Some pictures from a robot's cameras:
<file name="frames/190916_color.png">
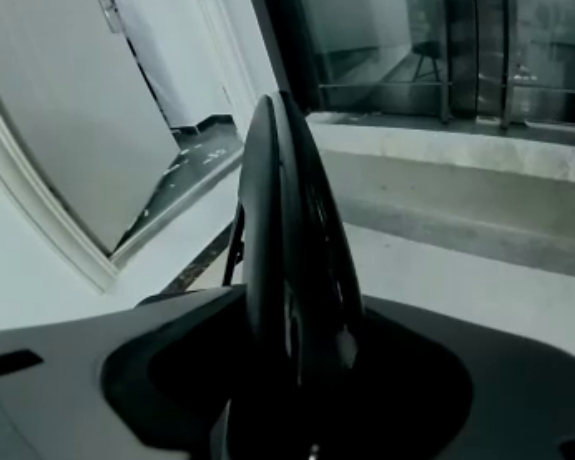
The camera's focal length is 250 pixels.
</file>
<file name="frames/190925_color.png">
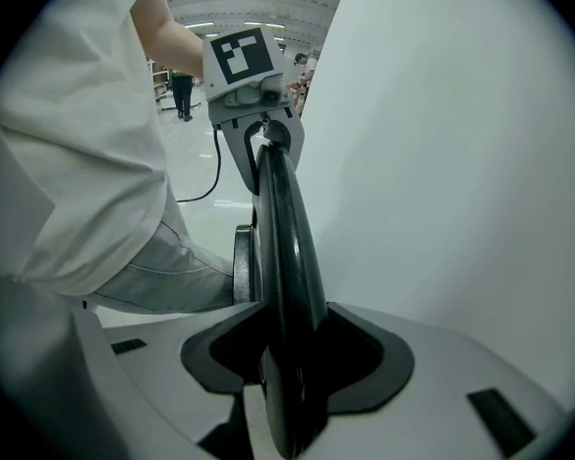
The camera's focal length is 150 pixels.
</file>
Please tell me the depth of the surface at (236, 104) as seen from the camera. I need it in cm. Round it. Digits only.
13
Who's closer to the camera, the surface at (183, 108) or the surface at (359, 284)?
surface at (359, 284)
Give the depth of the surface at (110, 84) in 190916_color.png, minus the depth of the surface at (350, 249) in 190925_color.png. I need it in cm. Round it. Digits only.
56
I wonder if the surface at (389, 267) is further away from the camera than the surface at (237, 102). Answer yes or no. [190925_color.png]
Yes.
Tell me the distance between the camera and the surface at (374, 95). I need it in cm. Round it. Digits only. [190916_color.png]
103
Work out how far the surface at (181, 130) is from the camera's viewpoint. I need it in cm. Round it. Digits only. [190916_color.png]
174
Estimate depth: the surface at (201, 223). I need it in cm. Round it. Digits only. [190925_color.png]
122
